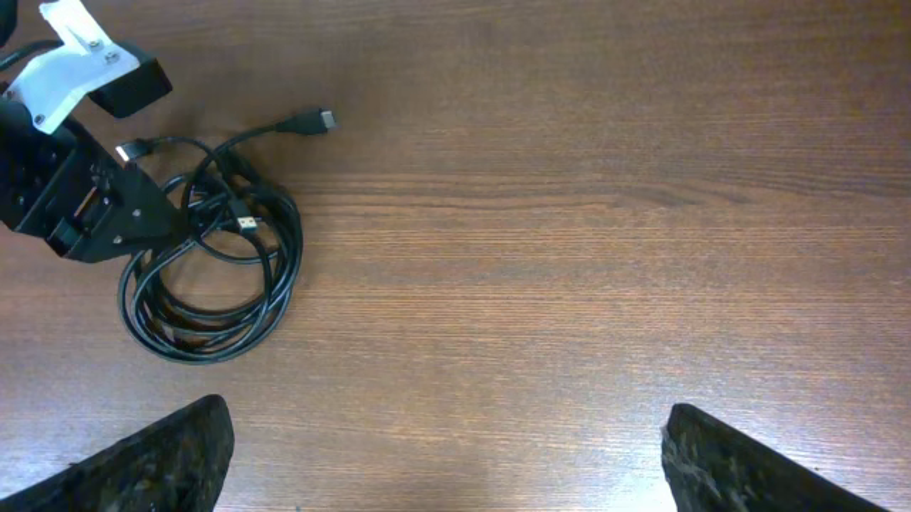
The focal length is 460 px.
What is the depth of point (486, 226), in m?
0.37
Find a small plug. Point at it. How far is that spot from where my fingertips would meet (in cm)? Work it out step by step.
Where the fingertips would meet: pixel (450, 424), depth ~ 9.5 cm
Small plug: pixel (311, 123), depth ~ 39.2 cm
Ahead = object depth - fingertip depth = 39.2 - 9.5 = 29.7 cm
Right of the fingertips ~ -11.9 cm
Down from the fingertips ~ -14.7 cm
Distance = sqrt(ahead**2 + right**2 + down**2) = sqrt(29.7**2 + (-11.9)**2 + (-14.7)**2) = 35.2 cm
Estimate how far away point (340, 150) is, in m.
0.40
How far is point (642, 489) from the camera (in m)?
0.33
